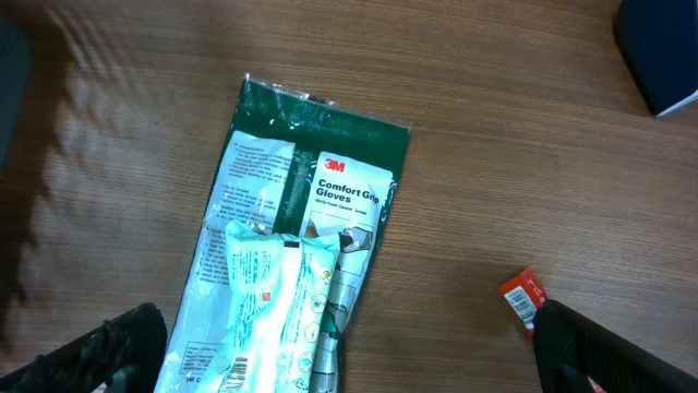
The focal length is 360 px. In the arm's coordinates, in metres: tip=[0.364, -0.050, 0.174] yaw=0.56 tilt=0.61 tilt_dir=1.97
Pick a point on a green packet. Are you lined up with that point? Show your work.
Green packet: pixel (309, 173)
Going straight down, the gripper lands at: (323, 278)
Error right in the image ≈ -0.012 m
Error up in the image ≈ 0.077 m
Image right, in the arm's axes = (cos(yaw), sin(yaw)) = (cos(0.56), sin(0.56)) = (0.847, 0.531)
Image up, in the arm's axes = (-sin(yaw), cos(yaw)) = (-0.531, 0.847)
Move = error right * image right + error up * image up = -0.012 * (0.847, 0.531) + 0.077 * (-0.531, 0.847) = (-0.051, 0.059) m
Goal = tip + move = (0.364, -0.050) + (-0.051, 0.059) = (0.313, 0.009) m
Distance to move = sqrt((-0.051)^2 + 0.059^2) = 0.078 m
Lined up (within 0.02 m)? 0.078 >= 0.02, so no
